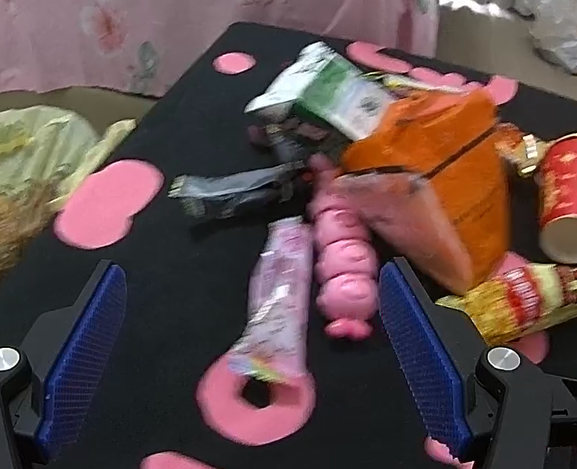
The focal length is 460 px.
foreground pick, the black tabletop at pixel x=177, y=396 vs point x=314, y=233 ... The black tabletop at pixel x=177, y=396
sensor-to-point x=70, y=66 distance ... 809 mm
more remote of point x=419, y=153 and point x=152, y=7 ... Point x=152, y=7
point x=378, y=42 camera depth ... 579 mm
